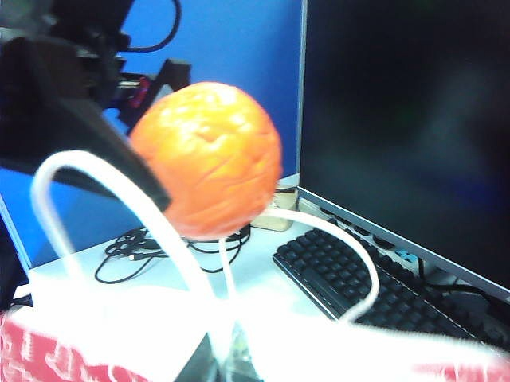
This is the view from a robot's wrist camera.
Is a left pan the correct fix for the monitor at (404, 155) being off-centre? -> no
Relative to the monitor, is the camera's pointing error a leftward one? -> yes
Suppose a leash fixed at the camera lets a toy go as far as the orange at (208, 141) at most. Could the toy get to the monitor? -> no
